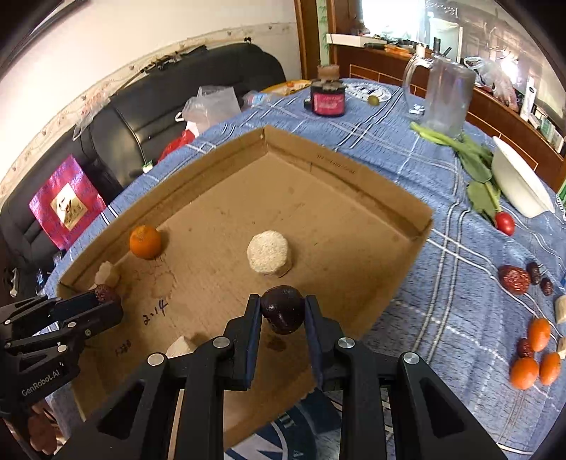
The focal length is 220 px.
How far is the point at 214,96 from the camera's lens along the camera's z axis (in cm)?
58.7

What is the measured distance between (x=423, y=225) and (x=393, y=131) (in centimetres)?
21.7

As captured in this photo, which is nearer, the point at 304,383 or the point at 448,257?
the point at 304,383

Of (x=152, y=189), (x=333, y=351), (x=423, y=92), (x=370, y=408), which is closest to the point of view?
(x=370, y=408)

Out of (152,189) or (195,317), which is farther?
(152,189)

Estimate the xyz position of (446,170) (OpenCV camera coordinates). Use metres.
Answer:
(0.216, -0.095, 0.207)

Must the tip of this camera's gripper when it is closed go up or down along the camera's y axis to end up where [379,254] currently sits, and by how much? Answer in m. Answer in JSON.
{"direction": "up", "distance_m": 0.028}

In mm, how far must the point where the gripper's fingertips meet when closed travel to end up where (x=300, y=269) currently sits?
39

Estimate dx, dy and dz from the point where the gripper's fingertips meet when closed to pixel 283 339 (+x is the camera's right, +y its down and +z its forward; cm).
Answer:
(0.2, 2.6, 0.4)

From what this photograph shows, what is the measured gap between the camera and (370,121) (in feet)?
0.951

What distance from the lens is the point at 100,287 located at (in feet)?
0.438

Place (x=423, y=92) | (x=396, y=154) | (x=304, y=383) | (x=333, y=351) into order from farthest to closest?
1. (x=423, y=92)
2. (x=396, y=154)
3. (x=304, y=383)
4. (x=333, y=351)

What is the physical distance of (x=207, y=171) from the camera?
0.214 meters

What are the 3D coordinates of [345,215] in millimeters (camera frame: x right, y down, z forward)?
(58, -25, 185)

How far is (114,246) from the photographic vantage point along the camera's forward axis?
0.581 feet

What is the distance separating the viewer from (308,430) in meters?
0.098

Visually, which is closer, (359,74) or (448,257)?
(448,257)

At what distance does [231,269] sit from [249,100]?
3.039 ft

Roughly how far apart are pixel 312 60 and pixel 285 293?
1.495 meters

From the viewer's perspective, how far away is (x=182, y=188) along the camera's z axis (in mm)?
204

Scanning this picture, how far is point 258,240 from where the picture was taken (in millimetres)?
149

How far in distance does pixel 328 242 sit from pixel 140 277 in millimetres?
170

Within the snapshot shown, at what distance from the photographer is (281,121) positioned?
0.947ft

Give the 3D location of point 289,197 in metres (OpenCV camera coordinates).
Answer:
(0.010, -0.045, 0.203)

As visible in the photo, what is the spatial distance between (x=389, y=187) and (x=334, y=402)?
161mm

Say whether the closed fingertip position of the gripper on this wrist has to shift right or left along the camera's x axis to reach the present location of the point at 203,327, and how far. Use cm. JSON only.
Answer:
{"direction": "left", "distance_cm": 5.5}

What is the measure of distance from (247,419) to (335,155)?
0.217m
